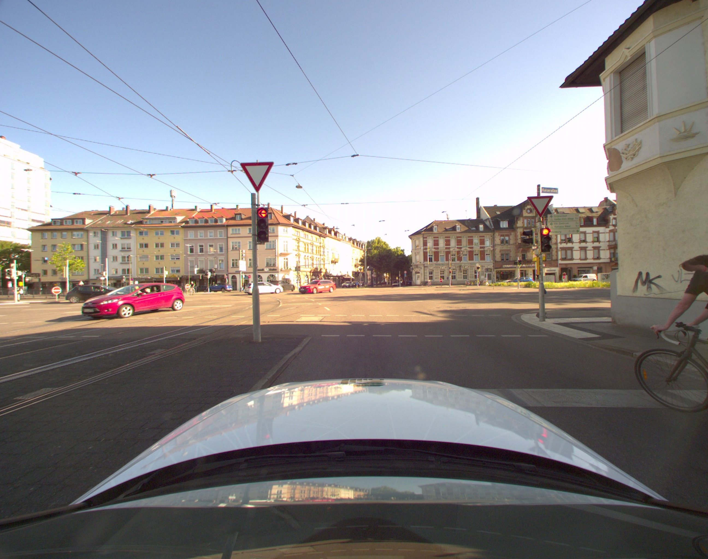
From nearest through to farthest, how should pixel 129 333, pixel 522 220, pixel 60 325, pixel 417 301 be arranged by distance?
pixel 129 333 < pixel 60 325 < pixel 417 301 < pixel 522 220

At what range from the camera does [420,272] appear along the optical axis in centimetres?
5785

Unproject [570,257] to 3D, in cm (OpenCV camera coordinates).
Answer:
(4553, -437, 5708)

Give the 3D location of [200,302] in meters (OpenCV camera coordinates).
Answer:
(-11.70, 1.77, 19.60)

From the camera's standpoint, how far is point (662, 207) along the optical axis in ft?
20.9

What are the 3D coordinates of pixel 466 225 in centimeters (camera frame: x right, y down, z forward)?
(2431, -1168, 5966)

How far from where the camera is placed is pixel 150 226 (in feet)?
190

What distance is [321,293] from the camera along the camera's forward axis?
27.8 metres

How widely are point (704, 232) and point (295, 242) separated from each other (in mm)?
60272

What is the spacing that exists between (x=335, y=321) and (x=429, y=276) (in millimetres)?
51156

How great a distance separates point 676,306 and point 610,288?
6.24 m

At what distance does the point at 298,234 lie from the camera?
63090 millimetres

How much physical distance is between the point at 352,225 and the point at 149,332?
14.5m

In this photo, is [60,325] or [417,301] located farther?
[417,301]

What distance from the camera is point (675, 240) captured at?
20.2 ft

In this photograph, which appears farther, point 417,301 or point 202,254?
point 202,254

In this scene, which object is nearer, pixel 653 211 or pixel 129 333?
pixel 653 211

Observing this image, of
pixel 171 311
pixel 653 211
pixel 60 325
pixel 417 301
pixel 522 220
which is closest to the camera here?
pixel 653 211

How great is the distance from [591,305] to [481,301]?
16.5ft

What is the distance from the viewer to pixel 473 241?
57.4 metres

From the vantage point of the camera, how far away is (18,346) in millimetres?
6309

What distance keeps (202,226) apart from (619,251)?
217ft

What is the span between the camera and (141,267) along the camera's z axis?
5847cm
